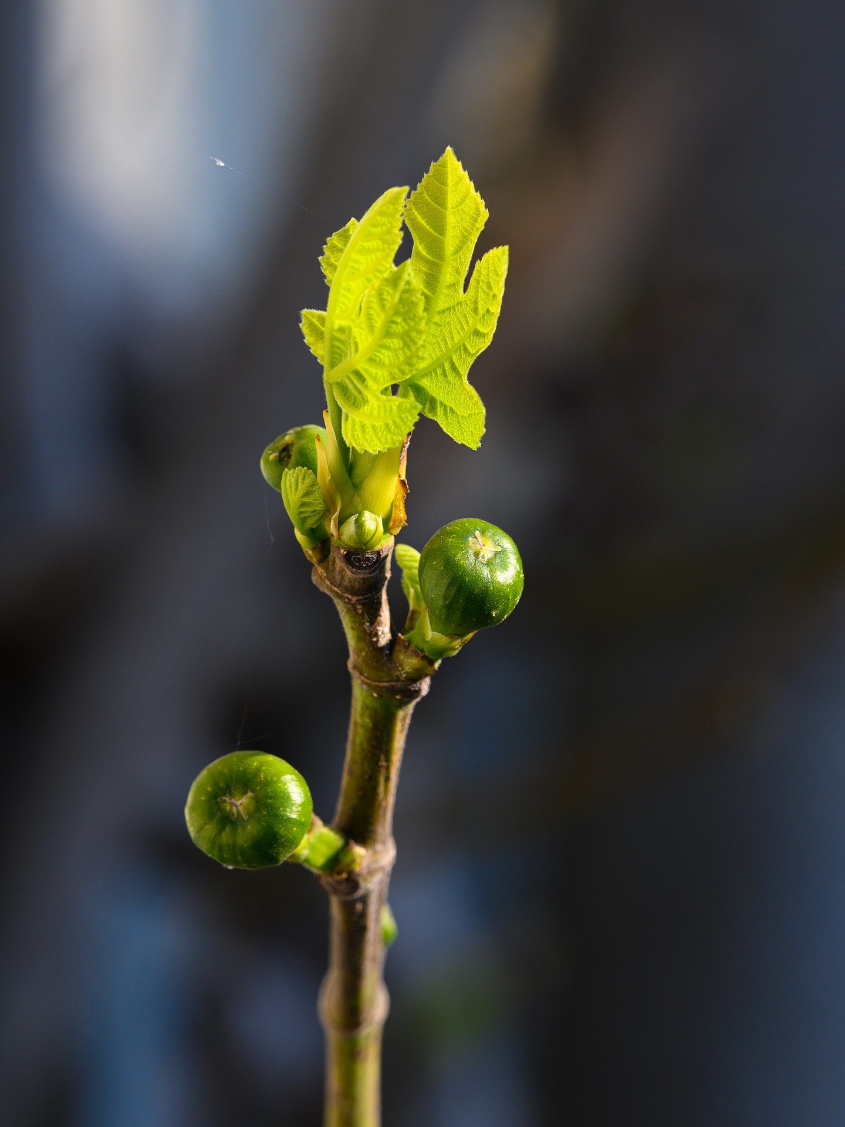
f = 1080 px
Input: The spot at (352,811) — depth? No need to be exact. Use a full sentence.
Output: The estimated depth of the spot at (352,811) from the camera is 0.18 metres.
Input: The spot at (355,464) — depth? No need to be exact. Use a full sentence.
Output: The estimated depth of the spot at (355,464) from the camera is 0.15 metres.
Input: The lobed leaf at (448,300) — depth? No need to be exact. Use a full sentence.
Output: The estimated depth of the lobed leaf at (448,300) from the camera is 0.14 metres.
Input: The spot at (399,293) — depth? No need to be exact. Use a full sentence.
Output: The estimated depth of the spot at (399,293) from the camera is 0.13 metres.
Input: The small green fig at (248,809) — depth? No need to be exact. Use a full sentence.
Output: The estimated depth of the small green fig at (248,809) from the camera is 0.16 metres.
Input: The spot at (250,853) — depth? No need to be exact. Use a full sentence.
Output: The estimated depth of the spot at (250,853) from the camera is 0.16 metres.
